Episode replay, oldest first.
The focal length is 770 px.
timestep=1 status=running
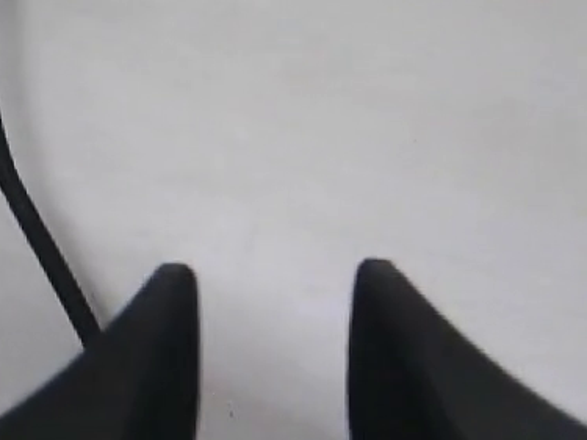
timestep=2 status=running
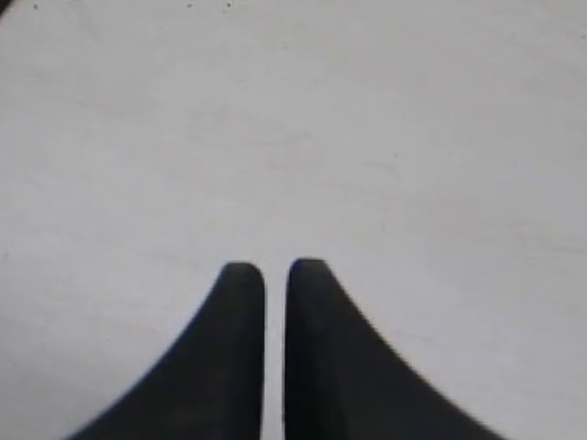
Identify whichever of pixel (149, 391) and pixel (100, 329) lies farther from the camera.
Pixel (100, 329)
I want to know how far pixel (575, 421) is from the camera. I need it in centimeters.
28.9 centimetres
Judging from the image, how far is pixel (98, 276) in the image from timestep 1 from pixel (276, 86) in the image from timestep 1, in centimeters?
8.6 centimetres
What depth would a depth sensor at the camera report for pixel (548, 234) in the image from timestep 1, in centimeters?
26.3 centimetres
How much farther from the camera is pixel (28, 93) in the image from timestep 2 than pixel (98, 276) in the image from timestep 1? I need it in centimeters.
4.3 centimetres
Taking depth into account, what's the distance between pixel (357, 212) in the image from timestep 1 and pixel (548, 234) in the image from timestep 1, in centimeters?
6.3 centimetres
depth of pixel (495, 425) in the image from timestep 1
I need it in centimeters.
7.5 centimetres
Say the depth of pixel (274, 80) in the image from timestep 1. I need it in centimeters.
26.0 centimetres
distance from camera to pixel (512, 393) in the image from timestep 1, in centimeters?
8.3 centimetres
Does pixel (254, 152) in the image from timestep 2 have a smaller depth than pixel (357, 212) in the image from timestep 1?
No
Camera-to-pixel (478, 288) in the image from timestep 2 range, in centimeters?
29.5 centimetres
